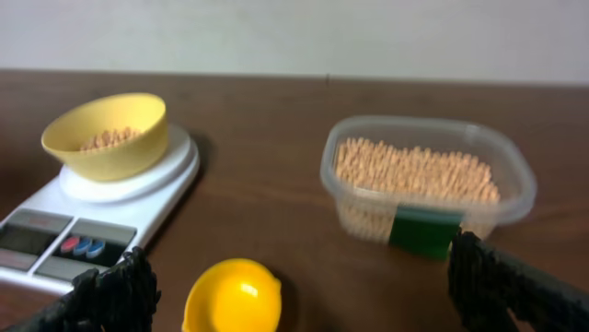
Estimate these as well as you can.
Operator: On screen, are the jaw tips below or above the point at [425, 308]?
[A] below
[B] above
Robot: B
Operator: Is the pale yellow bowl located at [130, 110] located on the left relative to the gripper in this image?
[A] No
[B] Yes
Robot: B
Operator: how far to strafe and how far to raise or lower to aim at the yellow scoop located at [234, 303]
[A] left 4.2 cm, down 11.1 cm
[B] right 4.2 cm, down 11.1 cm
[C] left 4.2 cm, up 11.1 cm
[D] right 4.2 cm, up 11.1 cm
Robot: A
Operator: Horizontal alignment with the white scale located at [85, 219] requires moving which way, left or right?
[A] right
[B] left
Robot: B
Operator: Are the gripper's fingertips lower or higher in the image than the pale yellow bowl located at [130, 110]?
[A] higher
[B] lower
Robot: B
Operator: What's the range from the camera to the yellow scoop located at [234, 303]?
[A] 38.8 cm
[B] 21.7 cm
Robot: B
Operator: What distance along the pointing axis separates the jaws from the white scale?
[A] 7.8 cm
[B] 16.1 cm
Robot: B
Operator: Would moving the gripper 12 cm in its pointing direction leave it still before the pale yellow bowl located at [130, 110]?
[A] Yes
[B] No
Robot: A
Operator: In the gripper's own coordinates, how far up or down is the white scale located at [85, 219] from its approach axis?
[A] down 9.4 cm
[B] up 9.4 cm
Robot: A
